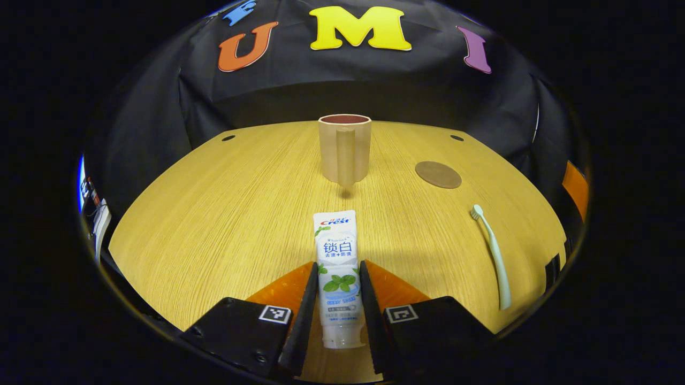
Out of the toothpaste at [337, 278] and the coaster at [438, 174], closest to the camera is the toothpaste.
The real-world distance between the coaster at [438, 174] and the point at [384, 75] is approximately thirty-nine centimetres.
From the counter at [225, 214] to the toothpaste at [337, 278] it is seventeen centimetres.
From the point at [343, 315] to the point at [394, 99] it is fifty-nine centimetres.
